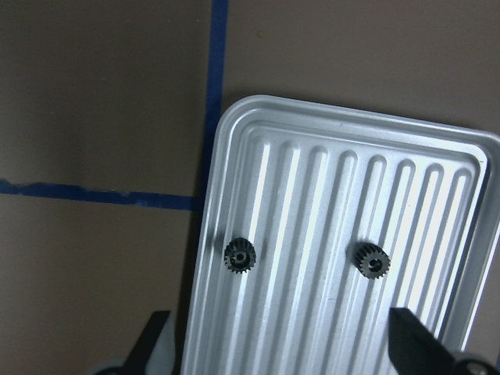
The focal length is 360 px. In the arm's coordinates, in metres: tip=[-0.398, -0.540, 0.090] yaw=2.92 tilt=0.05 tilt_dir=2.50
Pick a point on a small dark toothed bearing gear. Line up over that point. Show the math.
Small dark toothed bearing gear: pixel (240, 257)
Spot straight below the gripper: (263, 253)
Error right in the image ≈ -0.017 m
Error up in the image ≈ 0.001 m
Image right, in the arm's axes = (cos(yaw), sin(yaw)) = (cos(2.92), sin(2.92)) = (-0.976, 0.220)
Image up, in the arm's axes = (-sin(yaw), cos(yaw)) = (-0.220, -0.976)
Move = error right × image right + error up × image up = -0.017 × (-0.976, 0.220) + 0.001 × (-0.220, -0.976) = (0.016, -0.005) m
Goal = tip + move = (-0.398, -0.540) + (0.016, -0.005) = (-0.382, -0.545) m
Length of the move = √(0.016² + (-0.005)²) = 0.017 m
Already lined up (within 0.02 m)? 0.017 < 0.02, so yes
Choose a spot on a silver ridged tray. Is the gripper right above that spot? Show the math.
Silver ridged tray: pixel (311, 179)
Spot straight below the gripper: (263, 253)
Error right in the image ≈ 0.032 m
Error up in the image ≈ 0.051 m
Image right, in the arm's axes = (cos(yaw), sin(yaw)) = (cos(2.92), sin(2.92)) = (-0.976, 0.220)
Image up, in the arm's axes = (-sin(yaw), cos(yaw)) = (-0.220, -0.976)
Move = error right × image right + error up × image up = 0.032 × (-0.976, 0.220) + 0.051 × (-0.220, -0.976) = (-0.042, -0.043) m
Goal = tip + move = (-0.398, -0.540) + (-0.042, -0.043) = (-0.440, -0.583) m
Length of the move = √((-0.042)² + (-0.043)²) = 0.060 m
Lined up (within 0.02 m)? 0.060 ≥ 0.02, so no
